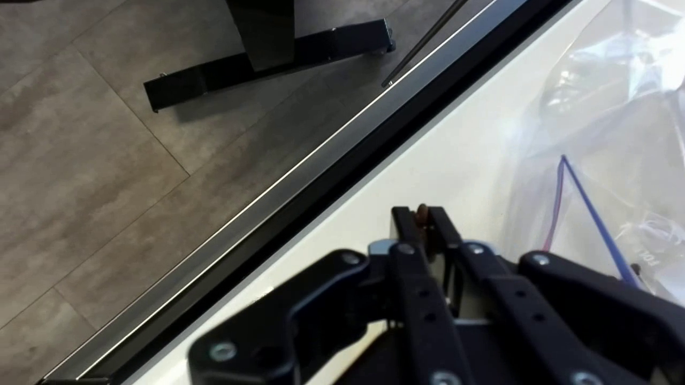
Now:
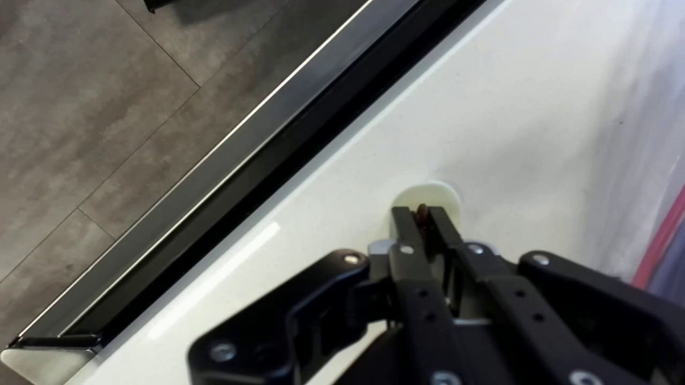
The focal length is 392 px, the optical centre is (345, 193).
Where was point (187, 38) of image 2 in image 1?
[182, 133]
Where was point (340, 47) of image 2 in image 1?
[317, 160]
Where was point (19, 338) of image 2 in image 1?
[43, 380]
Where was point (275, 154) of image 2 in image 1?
[267, 232]
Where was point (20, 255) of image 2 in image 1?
out of view
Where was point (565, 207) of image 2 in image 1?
hidden
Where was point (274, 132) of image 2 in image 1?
[268, 216]
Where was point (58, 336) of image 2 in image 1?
[76, 378]
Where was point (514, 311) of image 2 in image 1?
on the gripper
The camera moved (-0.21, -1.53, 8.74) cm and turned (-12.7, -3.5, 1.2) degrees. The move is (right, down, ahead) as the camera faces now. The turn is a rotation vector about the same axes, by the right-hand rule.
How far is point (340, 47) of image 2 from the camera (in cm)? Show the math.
Same point in image 1: (317, 160)
Lens distortion: small
With the camera's turn undone = (317, 160) rotated by (12.7, 3.5, -1.2) degrees = (339, 70)
Disparity in y = 70 - 47 = 23 px
Pixels from centre = 70 - 193 = -123 px
Depth = (focal length * move down - pixels from centre * move ahead) / disparity = (392 * (-1.53) - (-123) * 8.74) / 23 = (-599.76 - (-1075.02)) / 23 = 475.26 / 23 = 20.7 cm
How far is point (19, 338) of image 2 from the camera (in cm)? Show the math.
Same point in image 1: (43, 380)
Lens distortion: small
With the camera's turn undone = (43, 380) rotated by (12.7, 3.5, -1.2) degrees = (102, 282)
Disparity in x = 102 - 19 = 83 px
Pixels from centre = 102 - 345 = -243 px
Depth = (focal length * move right - pixels from centre * move ahead) / disparity = (392 * (-0.21) - (-243) * 8.74) / 83 = (-82.32 - (-2123.82)) / 83 = 2041.5 / 83 = 24.6 cm
